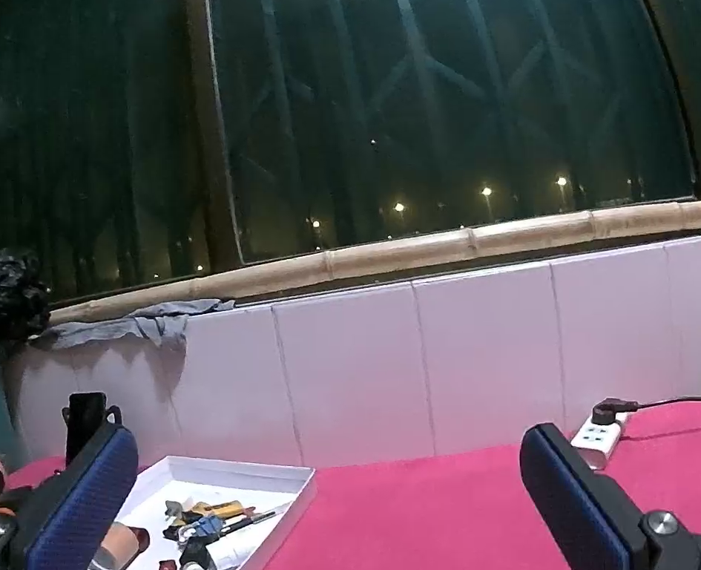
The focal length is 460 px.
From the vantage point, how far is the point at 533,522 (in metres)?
0.409

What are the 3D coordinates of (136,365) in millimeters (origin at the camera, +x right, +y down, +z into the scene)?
(-348, 131, 678)

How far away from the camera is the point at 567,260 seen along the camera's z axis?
0.591 meters

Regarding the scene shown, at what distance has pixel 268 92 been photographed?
843 millimetres

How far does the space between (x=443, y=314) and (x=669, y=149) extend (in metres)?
0.601

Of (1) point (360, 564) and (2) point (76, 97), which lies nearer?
(1) point (360, 564)

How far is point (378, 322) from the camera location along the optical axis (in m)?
0.627

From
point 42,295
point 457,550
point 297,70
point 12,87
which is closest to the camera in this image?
point 457,550

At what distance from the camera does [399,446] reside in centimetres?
63.2

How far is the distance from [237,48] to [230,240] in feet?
1.403

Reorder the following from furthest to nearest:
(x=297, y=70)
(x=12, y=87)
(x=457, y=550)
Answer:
1. (x=12, y=87)
2. (x=297, y=70)
3. (x=457, y=550)

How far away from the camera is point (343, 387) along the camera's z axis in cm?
63.8

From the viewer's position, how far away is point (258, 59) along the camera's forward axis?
33.06 inches

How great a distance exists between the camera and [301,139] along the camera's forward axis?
0.840 metres

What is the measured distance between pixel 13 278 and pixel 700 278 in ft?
3.733

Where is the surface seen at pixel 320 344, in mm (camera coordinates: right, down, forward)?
(-43, 84, 639)

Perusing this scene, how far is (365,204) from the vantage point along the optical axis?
0.830 m

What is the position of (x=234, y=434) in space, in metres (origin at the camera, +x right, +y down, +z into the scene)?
(-0.177, 0.231, 0.664)

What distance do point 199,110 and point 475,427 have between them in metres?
0.699

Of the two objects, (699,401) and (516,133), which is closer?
(699,401)

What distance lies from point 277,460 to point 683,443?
0.586m

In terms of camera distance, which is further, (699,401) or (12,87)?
(12,87)

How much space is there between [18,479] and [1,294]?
1.105ft
